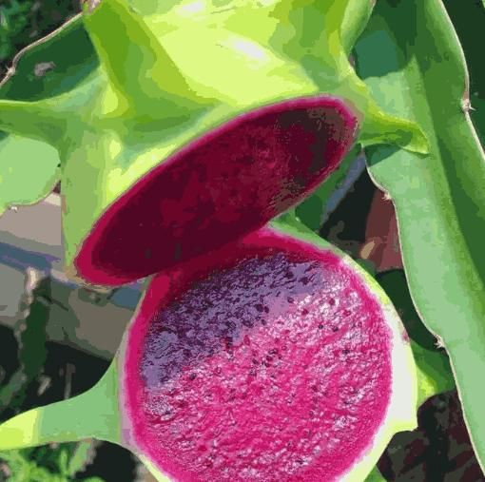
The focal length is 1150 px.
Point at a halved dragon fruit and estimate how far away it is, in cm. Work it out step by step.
Pixel: (218, 188)
Edges: (77, 272), (351, 112)
Span in pixels = sqrt((351 - 77)^2 + (272 - 112)^2) = 317 px
Physical span: about 7.8 cm
Depth = focal length * physical span / span in pixels = 1150 * 7.8 / 317 = 28.3 cm
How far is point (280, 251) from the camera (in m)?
0.324
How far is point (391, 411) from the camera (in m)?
0.310
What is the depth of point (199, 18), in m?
0.241
